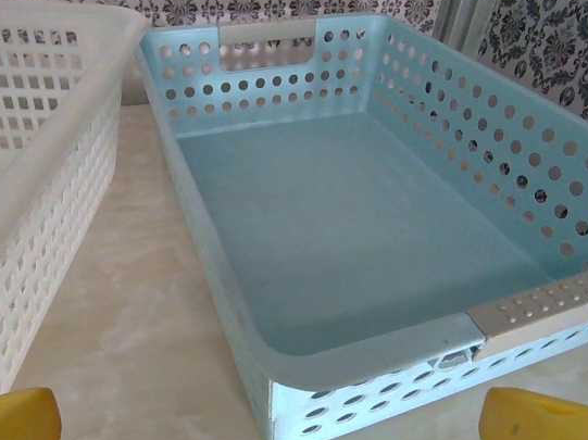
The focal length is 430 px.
Prompt: How far ahead of the fingertips is the white basket near (16,167), measured along the gripper's pointing direction?
(a) 4.3 centimeters
(b) 2.7 centimeters
(c) 1.7 centimeters
(d) 6.8 centimeters
Response: (d)

Prompt: What lateral correction lines the TCP up with the white basket near (16,167)?
(a) right 8.3 centimeters
(b) left 8.3 centimeters
Response: (b)

Prompt: In the wrist cam view, is the white basket near (16,167) up or down from where the gripper points, and by how much?
(a) up 3.6 centimeters
(b) down 3.6 centimeters
Response: (a)

